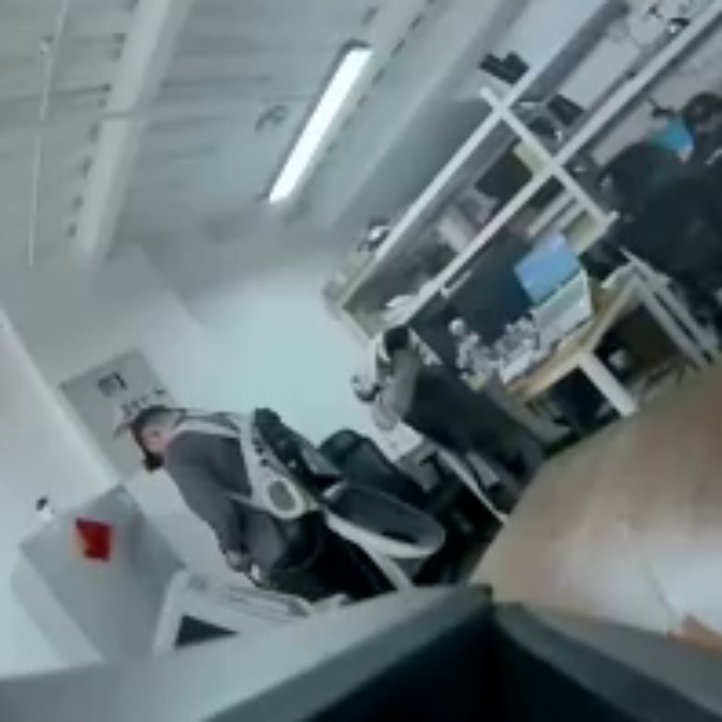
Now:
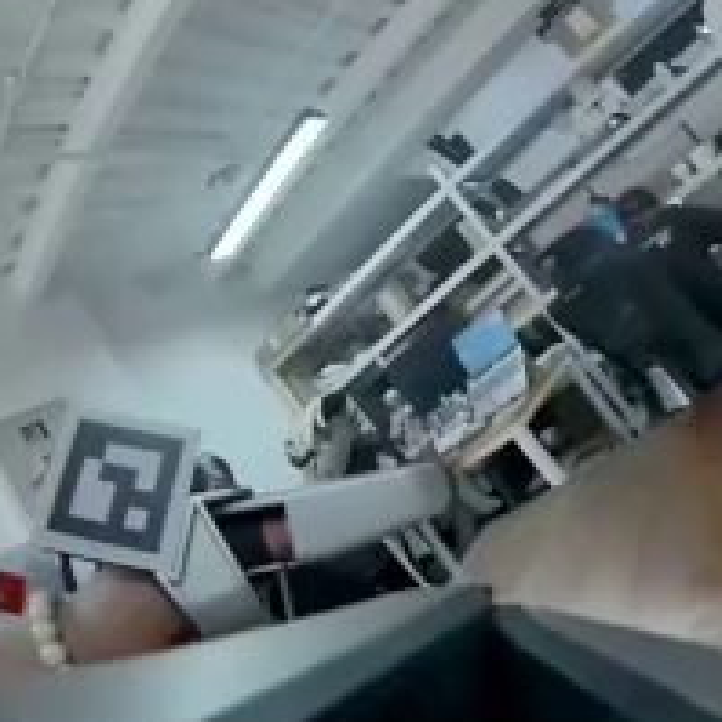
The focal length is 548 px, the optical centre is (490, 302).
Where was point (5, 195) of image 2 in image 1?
[58, 160]
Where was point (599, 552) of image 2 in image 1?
[657, 496]
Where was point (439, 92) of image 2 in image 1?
[486, 11]
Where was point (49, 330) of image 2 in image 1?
[117, 285]
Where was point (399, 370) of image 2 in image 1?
[463, 298]
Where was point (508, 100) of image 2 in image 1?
[560, 12]
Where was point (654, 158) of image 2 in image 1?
[718, 65]
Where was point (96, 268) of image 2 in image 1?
[158, 220]
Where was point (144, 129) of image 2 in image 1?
[187, 79]
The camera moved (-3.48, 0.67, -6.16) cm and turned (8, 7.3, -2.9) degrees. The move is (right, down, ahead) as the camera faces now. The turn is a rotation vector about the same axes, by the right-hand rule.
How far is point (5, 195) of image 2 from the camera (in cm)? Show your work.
Same point in image 1: (58, 160)
Lens distortion: too large to triangulate
Depth by eye ~ 204.5 cm
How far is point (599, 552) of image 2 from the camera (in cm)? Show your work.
Same point in image 1: (657, 496)
Lens distortion: too large to triangulate
Depth by eye ~ 65.6 cm
